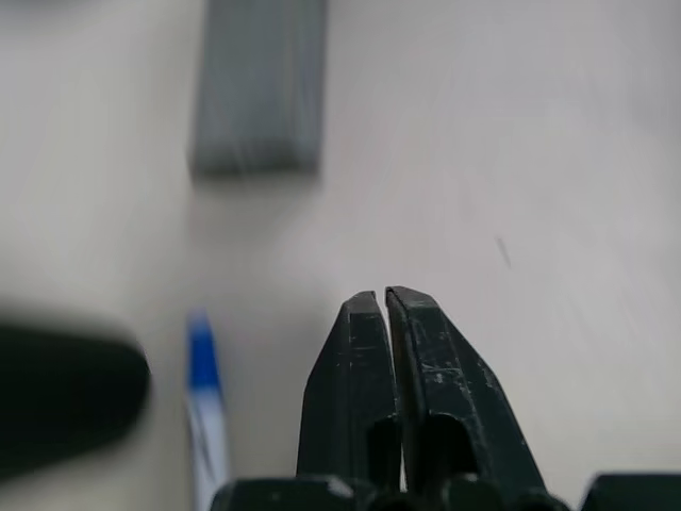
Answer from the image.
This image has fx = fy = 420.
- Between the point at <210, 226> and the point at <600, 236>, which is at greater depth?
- The farther one is the point at <210, 226>.
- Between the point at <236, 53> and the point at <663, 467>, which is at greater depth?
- The farther one is the point at <236, 53>.
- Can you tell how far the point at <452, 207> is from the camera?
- Its depth is about 16.2 centimetres.
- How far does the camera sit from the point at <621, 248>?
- That's 14.7 centimetres.
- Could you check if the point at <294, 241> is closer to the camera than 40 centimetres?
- Yes
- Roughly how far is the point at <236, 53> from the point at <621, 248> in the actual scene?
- 16.1 centimetres
